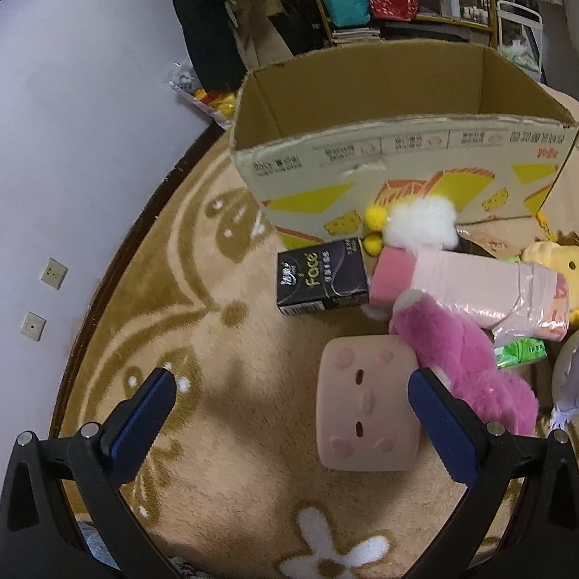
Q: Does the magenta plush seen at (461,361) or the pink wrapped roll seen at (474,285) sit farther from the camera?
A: The pink wrapped roll
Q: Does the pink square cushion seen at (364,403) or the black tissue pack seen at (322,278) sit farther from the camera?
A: The black tissue pack
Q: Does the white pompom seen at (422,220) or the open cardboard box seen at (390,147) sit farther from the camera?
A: The white pompom
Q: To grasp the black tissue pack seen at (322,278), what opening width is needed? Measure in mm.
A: 64 mm
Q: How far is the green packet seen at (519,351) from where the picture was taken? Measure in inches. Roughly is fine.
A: 5 in
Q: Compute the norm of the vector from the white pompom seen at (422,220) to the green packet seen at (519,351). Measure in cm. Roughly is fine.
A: 11 cm
